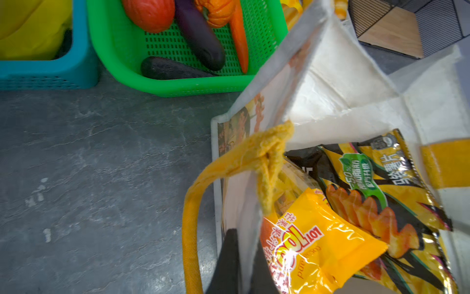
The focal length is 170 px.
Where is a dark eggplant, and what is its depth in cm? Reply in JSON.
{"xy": [204, 44], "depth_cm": 26.7}
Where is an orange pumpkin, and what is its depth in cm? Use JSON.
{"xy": [217, 10], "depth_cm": 28.1}
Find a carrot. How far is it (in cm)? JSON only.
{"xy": [237, 28], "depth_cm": 31.6}
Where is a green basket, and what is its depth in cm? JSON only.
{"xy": [123, 45], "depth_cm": 22.0}
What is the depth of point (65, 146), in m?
0.242
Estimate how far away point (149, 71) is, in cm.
24.3
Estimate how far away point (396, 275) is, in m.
0.172
